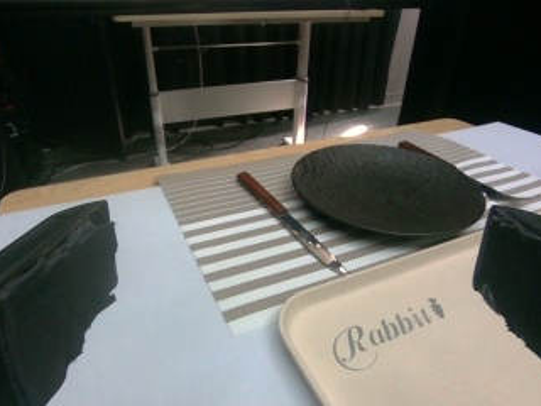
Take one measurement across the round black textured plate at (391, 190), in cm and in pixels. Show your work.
Physical size: about 20.2 cm
Opposite edges: (292, 178), (483, 202)
Size in the image = sqrt((483 - 292)^2 + (202 - 178)^2) = 193 px
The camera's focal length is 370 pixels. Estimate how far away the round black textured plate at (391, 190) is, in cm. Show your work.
Depth = focal length * physical size / size in the image = 370 * 20.2 / 193 = 38.7 cm
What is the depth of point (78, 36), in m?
1.462
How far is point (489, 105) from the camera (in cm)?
131.8
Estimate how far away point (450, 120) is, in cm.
72.9
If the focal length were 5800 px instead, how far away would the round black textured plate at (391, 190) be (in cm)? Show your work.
Depth = focal length * physical size / size in the image = 5800 * 20.2 / 193 = 607.0 cm
